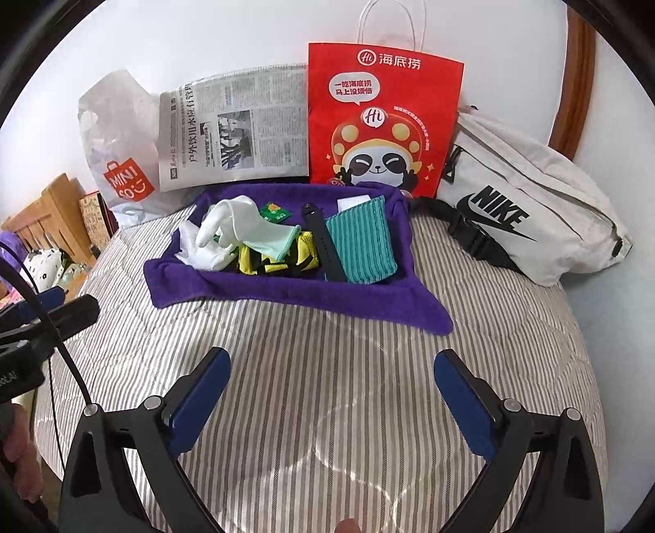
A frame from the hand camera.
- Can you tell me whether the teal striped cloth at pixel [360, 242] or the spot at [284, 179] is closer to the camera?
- The teal striped cloth at pixel [360, 242]
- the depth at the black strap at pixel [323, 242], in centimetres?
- 31.6 cm
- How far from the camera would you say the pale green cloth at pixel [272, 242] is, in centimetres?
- 30.6 cm
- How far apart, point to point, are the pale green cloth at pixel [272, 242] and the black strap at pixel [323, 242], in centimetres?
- 6.4 cm
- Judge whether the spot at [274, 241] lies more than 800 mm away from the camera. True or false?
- False
